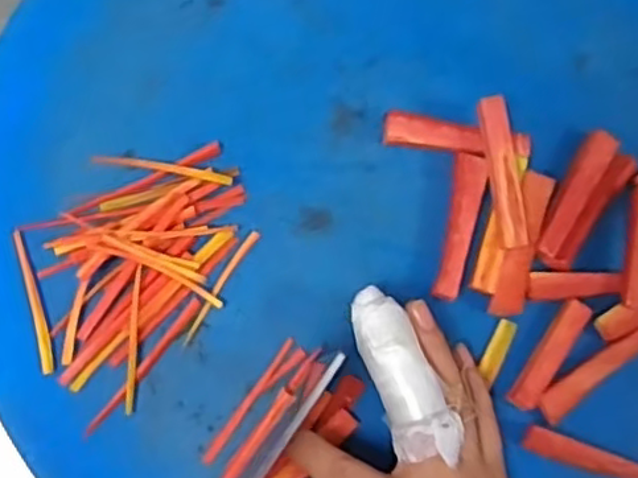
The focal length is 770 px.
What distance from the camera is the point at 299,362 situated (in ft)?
1.229

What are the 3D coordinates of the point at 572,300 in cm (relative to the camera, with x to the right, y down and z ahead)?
(12.5, 3.0, 38.9)

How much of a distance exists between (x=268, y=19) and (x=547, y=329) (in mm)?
213

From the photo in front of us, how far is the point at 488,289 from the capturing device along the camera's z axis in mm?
379

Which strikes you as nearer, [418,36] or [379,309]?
[379,309]

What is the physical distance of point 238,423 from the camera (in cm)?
37.0

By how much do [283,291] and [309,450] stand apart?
7.8cm

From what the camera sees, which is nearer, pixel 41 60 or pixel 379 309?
pixel 379 309

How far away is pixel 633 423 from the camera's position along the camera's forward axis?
1.298ft

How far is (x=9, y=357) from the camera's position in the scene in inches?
14.20

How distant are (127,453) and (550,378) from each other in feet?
0.672

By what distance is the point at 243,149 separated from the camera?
0.391m

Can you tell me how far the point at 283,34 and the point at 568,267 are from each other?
0.618 ft

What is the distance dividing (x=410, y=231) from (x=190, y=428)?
145mm

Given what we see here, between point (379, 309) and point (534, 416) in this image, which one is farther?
point (534, 416)

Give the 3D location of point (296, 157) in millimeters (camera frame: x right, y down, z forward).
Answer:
(-12, -42, 393)

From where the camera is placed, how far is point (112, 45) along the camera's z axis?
0.394 metres

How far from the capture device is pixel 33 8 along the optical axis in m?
0.390

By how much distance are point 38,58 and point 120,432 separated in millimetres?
192

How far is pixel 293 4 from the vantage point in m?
0.407

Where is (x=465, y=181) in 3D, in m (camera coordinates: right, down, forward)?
(0.072, -0.029, 0.387)
